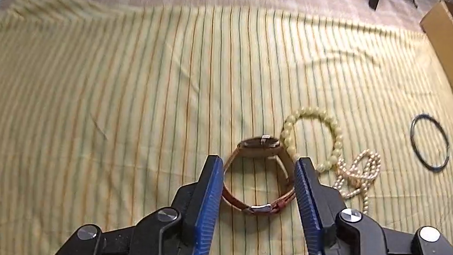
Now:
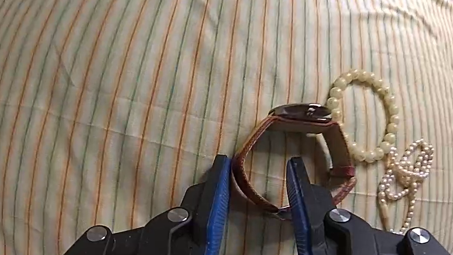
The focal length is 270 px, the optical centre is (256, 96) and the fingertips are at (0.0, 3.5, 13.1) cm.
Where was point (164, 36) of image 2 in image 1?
[164, 103]
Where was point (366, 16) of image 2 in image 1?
[310, 64]
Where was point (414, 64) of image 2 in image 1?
[357, 93]
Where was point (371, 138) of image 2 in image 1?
[320, 155]
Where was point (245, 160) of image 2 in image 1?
[227, 179]
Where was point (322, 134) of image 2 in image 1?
[277, 156]
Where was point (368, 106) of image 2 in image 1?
[316, 132]
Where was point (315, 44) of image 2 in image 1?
[269, 93]
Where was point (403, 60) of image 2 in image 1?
[347, 91]
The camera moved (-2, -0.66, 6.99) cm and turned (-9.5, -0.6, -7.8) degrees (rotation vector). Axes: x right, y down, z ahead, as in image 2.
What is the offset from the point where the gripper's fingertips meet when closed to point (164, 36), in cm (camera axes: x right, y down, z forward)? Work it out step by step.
In image 1: (164, 103)
Lens distortion: too large to triangulate
Depth ≈ 13.6 cm
Right of the camera ≈ -4.9 cm
Down from the camera ≈ -3.2 cm
From the fingertips = (right, down, depth) − fingertips = (-4.9, -3.2, 13.6) − (0.0, 3.5, 13.1) = (-4.9, -6.7, 0.5) cm
Would the fingertips close on that exact spot? no
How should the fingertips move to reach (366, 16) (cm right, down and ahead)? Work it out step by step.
In image 1: (310, 64)
Lens distortion: too large to triangulate
Depth ≈ 19.1 cm
Right of the camera ≈ 8.6 cm
Down from the camera ≈ -6.3 cm
From the fingertips = (right, down, depth) − fingertips = (8.6, -6.3, 19.1) − (0.0, 3.5, 13.1) = (8.6, -9.8, 6.0) cm
Would the fingertips close on that exact spot? no
